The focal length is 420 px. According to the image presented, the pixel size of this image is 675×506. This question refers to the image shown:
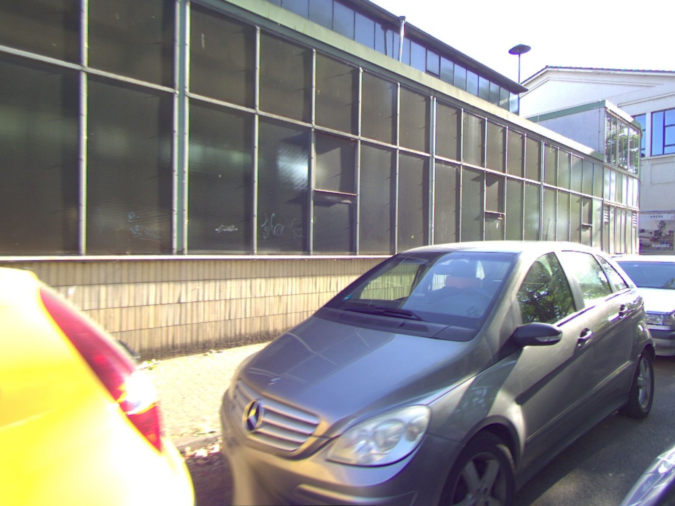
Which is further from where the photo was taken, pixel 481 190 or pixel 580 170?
pixel 580 170

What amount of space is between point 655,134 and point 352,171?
92.5 feet

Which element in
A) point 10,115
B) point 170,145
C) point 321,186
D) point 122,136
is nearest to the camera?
point 10,115

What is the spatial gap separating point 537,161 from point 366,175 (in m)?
6.47

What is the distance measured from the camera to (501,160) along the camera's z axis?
32.9 feet

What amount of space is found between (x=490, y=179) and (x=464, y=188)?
1.13 m

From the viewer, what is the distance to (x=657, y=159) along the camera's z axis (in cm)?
2611

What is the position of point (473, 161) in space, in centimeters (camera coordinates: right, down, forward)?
(304, -196, 934)

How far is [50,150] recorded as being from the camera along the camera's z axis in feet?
13.9

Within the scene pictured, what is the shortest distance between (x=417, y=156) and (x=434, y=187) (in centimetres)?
73

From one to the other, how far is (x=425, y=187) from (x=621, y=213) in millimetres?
11814

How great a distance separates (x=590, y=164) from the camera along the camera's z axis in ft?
48.9

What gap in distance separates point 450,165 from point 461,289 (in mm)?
5335

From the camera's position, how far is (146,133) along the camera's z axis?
484 cm

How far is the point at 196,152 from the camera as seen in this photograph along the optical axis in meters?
5.19

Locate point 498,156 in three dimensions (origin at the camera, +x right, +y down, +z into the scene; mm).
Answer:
(3854, -2233, 10025)

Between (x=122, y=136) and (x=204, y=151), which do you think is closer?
(x=122, y=136)

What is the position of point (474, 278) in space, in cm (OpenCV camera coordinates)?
(128, 23, 391)

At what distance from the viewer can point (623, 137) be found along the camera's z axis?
1886 cm

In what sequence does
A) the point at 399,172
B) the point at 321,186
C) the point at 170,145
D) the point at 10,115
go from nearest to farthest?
the point at 10,115 < the point at 170,145 < the point at 321,186 < the point at 399,172

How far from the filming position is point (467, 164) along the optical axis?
9123 millimetres

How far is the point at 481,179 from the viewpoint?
9.44 m
